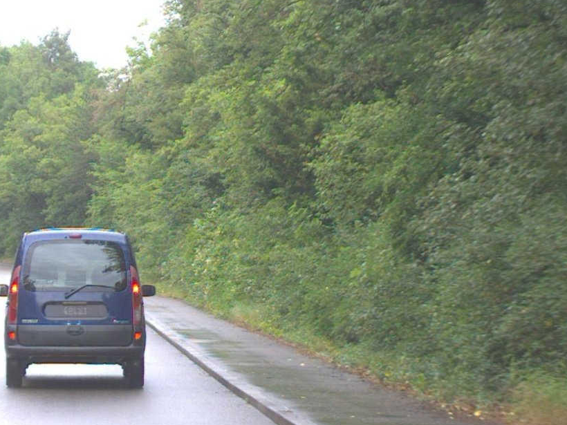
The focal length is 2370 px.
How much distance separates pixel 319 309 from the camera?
41318mm

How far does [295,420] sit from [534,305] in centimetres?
240

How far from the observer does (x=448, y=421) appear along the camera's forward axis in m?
20.0

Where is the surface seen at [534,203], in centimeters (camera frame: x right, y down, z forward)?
(227, -8, 2156)

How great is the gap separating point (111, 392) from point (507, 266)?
5.88 m

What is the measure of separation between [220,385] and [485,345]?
512 centimetres

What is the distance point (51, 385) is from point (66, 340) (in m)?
1.27

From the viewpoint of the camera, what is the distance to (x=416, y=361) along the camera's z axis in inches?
1142

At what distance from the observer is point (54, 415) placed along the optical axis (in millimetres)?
22247

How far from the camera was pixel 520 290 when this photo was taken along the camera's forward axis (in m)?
23.6

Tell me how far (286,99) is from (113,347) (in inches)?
673

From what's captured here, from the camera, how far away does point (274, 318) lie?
4850 cm

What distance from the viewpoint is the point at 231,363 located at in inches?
1232

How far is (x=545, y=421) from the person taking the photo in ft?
63.4

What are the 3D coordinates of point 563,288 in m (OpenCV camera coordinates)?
(2.34, 0.64, 19.95)

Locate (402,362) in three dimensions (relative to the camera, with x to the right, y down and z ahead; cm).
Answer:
(144, 180, 2857)

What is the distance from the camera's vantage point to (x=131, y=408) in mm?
23396
